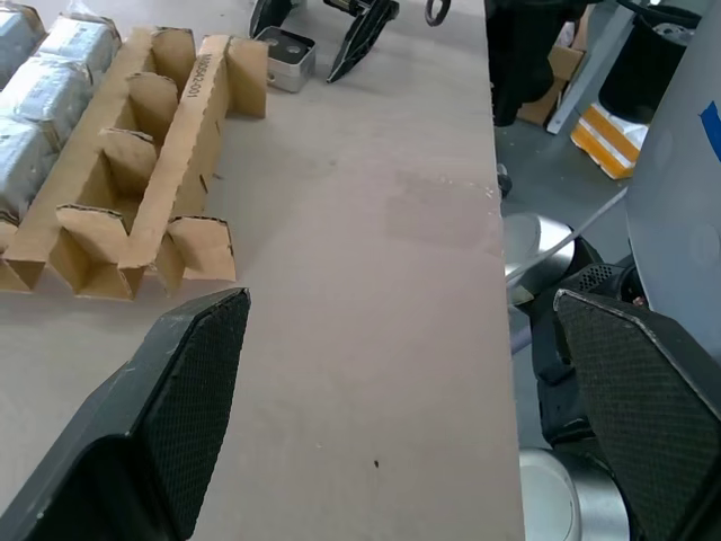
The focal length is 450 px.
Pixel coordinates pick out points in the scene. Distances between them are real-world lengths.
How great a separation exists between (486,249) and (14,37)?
295mm

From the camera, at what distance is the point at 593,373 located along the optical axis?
88 mm

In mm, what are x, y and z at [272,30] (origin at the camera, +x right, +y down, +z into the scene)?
(-65, -175, 317)

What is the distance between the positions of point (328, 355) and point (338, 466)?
0.05 meters

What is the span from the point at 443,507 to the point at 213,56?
0.27 meters

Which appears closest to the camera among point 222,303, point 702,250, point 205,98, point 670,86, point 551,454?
point 222,303

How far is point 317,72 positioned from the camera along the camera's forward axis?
333 mm

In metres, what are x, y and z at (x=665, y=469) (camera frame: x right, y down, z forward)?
(0.046, 0.030, 0.067)

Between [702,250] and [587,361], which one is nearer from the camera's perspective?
[587,361]

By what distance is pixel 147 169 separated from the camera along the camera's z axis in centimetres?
22.4

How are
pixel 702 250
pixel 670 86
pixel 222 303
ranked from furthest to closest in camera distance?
pixel 670 86, pixel 702 250, pixel 222 303

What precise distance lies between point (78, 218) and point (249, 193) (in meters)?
0.09

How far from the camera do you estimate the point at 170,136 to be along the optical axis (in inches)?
8.92

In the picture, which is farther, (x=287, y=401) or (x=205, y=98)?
(x=205, y=98)

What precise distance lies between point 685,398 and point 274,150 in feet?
0.84

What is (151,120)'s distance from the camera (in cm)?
25.4

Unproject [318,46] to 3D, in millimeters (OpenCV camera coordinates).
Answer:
(-35, -181, 353)

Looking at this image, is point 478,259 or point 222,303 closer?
point 222,303

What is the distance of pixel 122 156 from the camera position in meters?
0.22

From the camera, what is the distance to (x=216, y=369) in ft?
0.27

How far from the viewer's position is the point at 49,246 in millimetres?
182

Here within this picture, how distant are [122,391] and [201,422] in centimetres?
1.6

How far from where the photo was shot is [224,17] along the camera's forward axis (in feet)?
1.15
